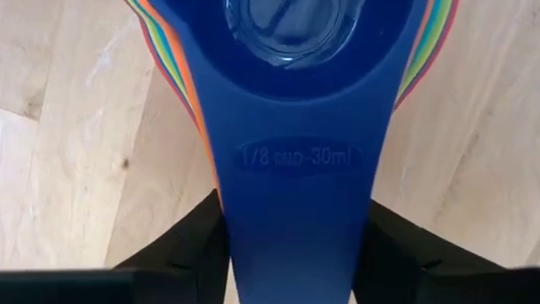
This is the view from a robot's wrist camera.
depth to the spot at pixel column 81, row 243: 6 inches
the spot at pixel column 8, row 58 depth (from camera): 6 inches
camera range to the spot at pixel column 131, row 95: 6 inches
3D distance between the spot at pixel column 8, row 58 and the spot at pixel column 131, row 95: 2 inches
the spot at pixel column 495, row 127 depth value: 6 inches
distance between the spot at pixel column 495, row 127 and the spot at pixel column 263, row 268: 5 inches
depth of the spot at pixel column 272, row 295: 4 inches
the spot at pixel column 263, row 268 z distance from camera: 3 inches
